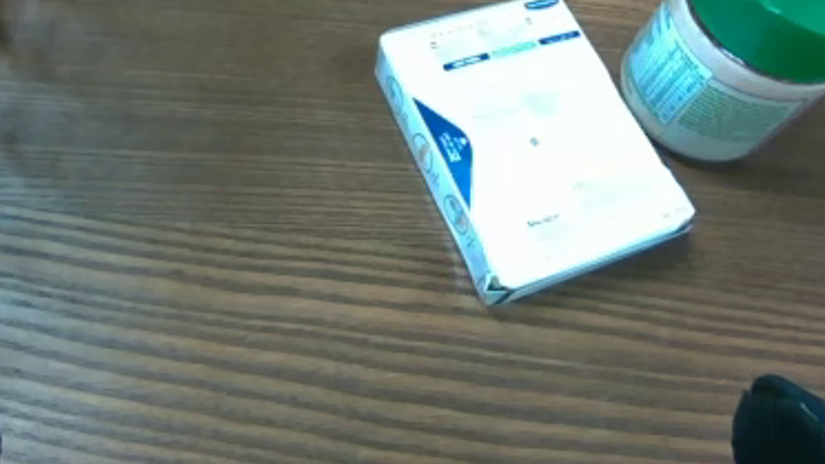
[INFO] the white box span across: 8 centimeters
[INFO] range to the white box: 25 centimeters
